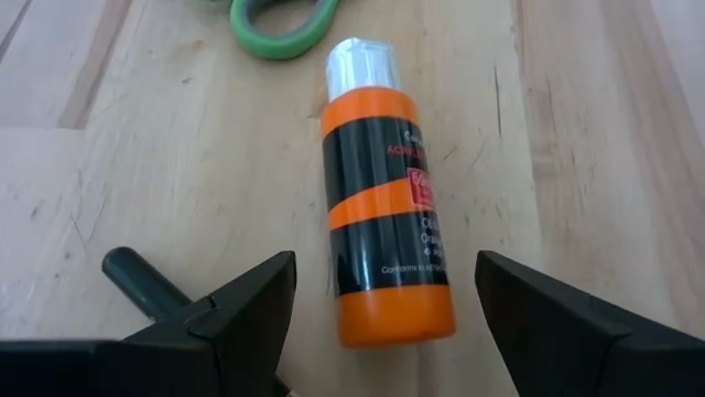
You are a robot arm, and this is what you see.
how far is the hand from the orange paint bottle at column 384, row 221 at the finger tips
My estimate: 2.0 cm.
